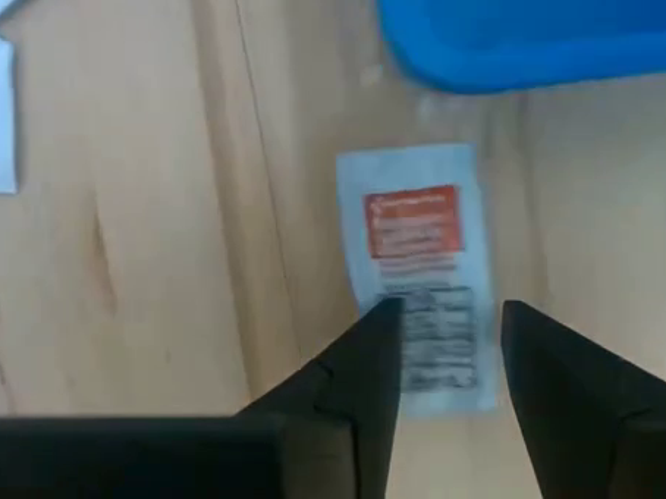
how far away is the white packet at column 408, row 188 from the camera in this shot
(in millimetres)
107 mm

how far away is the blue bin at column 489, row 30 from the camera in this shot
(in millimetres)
106 mm

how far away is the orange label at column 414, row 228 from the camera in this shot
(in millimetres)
108 mm

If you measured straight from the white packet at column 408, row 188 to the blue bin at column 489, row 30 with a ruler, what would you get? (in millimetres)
40 mm

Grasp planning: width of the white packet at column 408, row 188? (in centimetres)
3.2 cm

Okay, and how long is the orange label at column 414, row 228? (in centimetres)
2.1 cm

